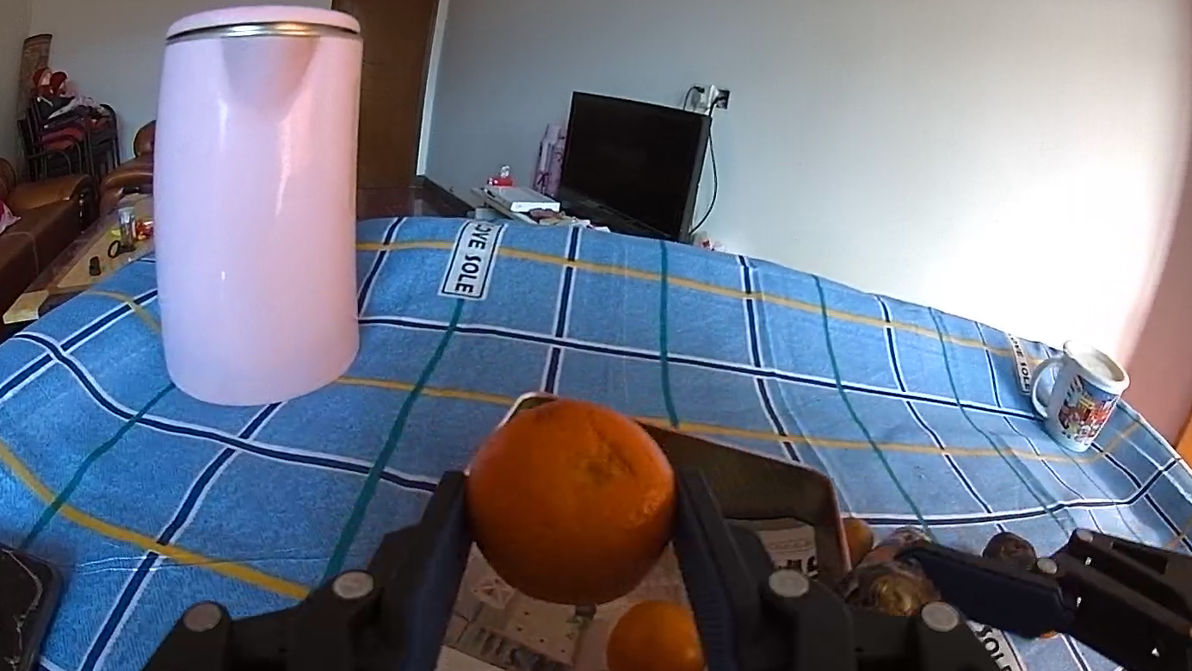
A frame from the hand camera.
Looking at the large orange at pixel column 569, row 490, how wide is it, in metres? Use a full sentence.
The width across the large orange at pixel column 569, row 490 works out to 0.042 metres.
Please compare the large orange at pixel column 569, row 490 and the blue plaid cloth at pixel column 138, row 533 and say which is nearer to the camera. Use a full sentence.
Comparing the large orange at pixel column 569, row 490 and the blue plaid cloth at pixel column 138, row 533, the smaller distance from the camera belongs to the large orange.
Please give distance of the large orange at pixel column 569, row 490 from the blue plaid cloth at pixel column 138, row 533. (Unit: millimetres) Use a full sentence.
In the real scene, the large orange at pixel column 569, row 490 and the blue plaid cloth at pixel column 138, row 533 are separated by 200 millimetres, point to point.
